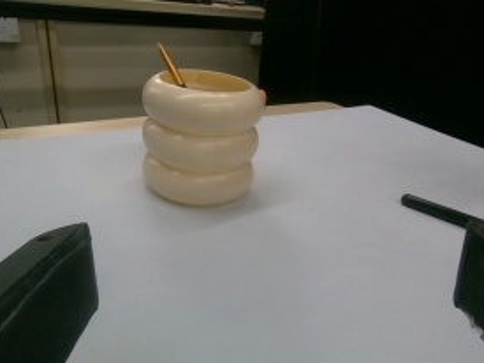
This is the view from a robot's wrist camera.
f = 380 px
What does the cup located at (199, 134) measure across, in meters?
0.096 meters

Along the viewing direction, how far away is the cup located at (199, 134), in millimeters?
297 millimeters

